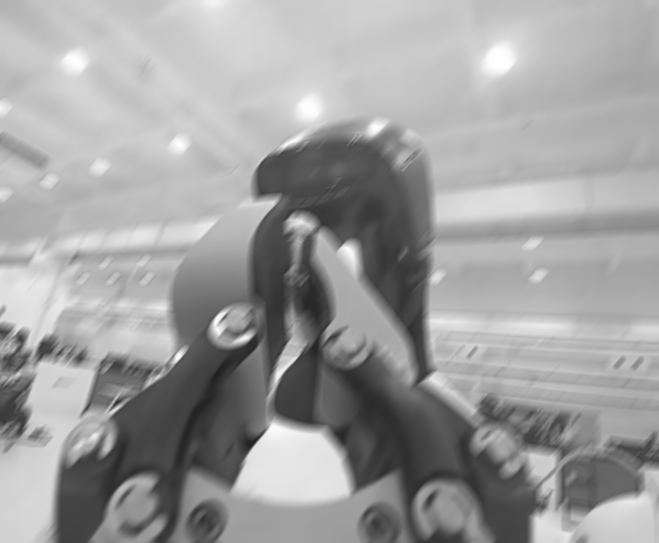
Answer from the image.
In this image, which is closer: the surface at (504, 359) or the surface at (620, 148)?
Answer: surface at (620, 148)
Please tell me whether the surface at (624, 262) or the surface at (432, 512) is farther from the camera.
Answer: surface at (624, 262)
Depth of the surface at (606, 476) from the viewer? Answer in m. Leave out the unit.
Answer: 4.69
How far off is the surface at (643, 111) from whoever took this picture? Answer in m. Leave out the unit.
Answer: 3.85
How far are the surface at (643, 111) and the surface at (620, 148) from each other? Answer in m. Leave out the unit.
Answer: 0.51
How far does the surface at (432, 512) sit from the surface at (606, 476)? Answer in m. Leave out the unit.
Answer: 5.93
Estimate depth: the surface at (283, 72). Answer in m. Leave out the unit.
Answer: 3.78
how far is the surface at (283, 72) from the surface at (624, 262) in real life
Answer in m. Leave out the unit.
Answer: 5.12
